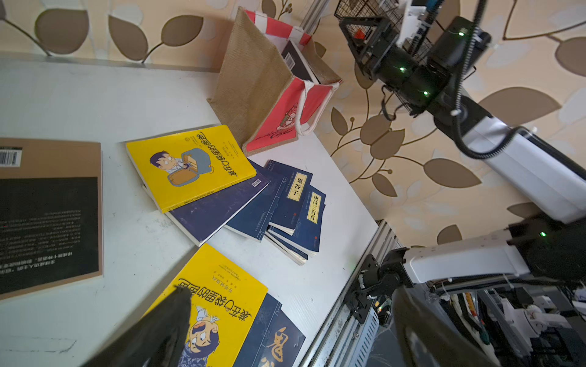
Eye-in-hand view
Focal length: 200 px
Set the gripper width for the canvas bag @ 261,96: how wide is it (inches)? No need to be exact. 11 inches.
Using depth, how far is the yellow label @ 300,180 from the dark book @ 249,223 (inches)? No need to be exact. 7 inches.
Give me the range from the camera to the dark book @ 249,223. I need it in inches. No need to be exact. 17 inches.
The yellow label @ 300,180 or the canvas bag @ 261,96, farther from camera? The yellow label.
